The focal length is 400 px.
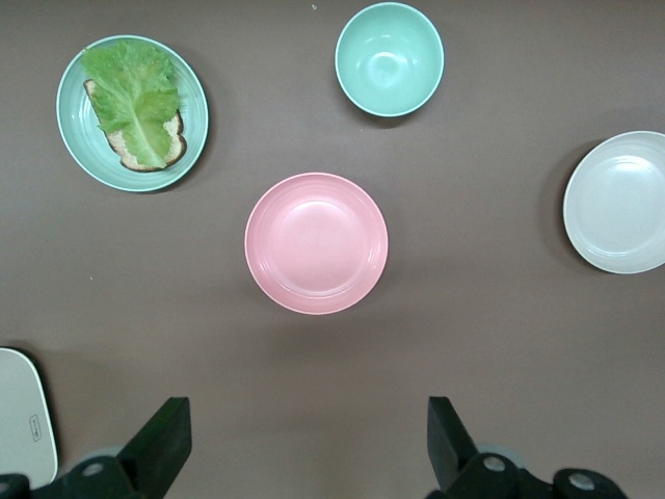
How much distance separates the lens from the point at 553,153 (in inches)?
22.22

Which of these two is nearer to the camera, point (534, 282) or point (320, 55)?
point (320, 55)

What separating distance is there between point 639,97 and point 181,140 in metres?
0.635

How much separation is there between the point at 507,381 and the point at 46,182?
0.737 m

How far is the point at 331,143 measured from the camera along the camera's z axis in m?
0.562

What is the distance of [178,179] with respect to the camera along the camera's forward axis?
21.50 inches

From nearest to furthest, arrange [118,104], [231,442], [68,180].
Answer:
[118,104] < [68,180] < [231,442]

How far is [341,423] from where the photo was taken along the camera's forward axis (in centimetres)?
62.1

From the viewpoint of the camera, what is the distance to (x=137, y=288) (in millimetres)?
589

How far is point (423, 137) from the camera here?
56.1cm

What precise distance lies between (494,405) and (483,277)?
205 mm

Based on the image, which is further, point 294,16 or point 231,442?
point 231,442

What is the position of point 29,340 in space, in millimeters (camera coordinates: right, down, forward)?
(-460, 130, 599)

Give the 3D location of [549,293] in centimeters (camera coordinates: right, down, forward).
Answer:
(31.6, 5.9, 59.4)

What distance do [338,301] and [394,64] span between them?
333 mm

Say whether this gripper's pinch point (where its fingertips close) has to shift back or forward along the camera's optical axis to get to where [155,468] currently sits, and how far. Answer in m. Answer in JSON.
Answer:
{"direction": "back", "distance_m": 0.043}

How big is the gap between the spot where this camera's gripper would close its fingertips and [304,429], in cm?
50.5

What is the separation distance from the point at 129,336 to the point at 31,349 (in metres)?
0.151

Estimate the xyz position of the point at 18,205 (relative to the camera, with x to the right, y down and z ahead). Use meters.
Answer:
(-0.454, -0.070, 0.570)

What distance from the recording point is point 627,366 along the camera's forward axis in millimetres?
611

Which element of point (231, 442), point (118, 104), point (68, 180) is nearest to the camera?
point (118, 104)

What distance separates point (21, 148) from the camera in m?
0.559

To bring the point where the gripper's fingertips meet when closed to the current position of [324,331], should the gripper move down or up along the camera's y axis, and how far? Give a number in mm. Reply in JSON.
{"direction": "down", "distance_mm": 52}

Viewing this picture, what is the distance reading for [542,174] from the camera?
1.865 feet

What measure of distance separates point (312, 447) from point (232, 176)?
43.0 cm

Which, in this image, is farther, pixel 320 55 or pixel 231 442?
pixel 231 442

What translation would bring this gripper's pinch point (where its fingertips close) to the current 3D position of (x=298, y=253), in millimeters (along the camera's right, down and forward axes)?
(-43, -63, 415)
